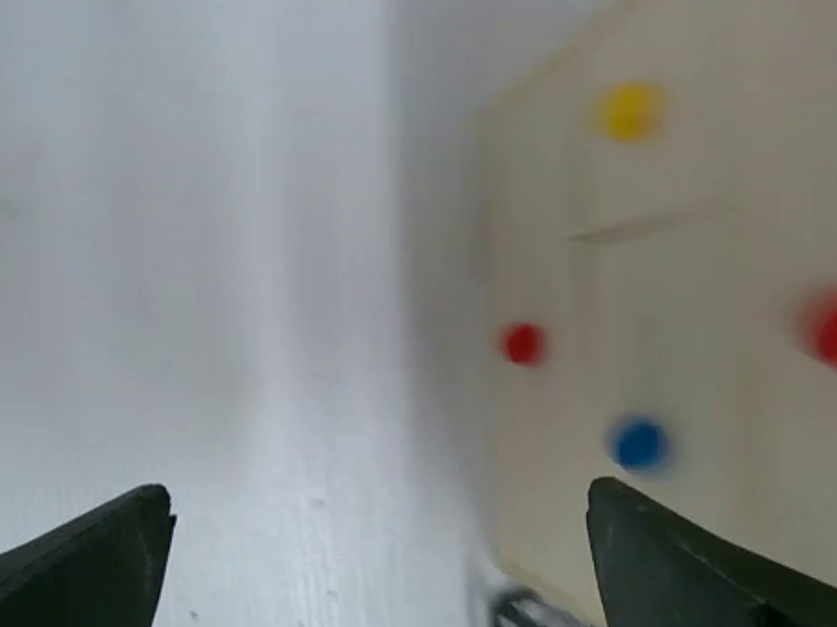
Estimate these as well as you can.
- how far left or right do the fingers have to go to be in line with the yellow knob
Report lengths in mm.
- Right 80 mm
- How far in front of the tool tip does the yellow knob sit along the tool axis, ignoring sideways offset (mm)?
- 141 mm
